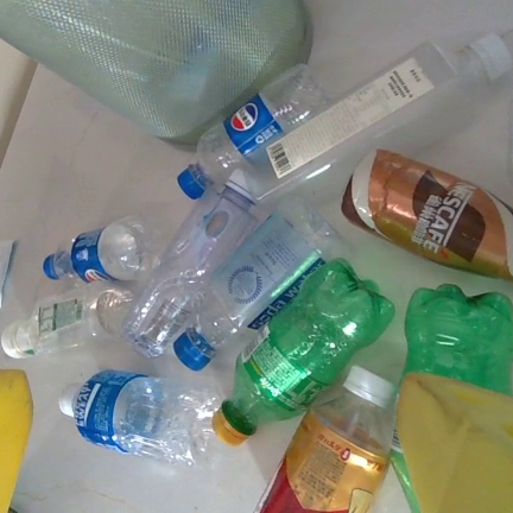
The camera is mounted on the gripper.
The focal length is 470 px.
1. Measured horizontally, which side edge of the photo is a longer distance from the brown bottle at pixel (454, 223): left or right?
left
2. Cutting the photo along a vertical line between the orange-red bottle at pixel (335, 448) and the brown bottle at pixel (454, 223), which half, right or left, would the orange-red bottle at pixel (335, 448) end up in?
left
